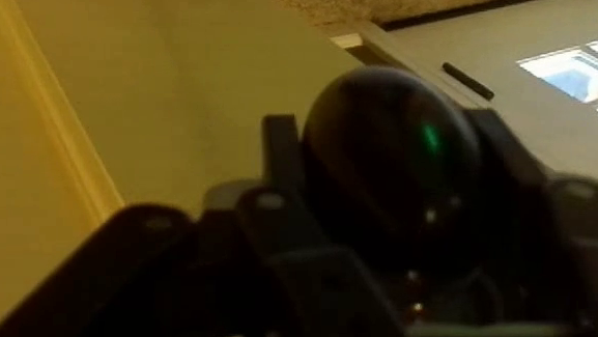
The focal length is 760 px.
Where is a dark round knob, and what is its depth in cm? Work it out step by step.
Pixel: (392, 152)
Opposite edges: (305, 162), (481, 172)
Span in the image = √((481 - 305)² + (172 - 162)²) = 176 px
Actual span ≈ 3.3 cm
Depth = focal length × actual span / span in the image = 760 × 3.3 / 176 = 14.2 cm
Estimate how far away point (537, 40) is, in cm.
130.3
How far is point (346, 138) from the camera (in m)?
0.14
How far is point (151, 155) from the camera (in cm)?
25.8
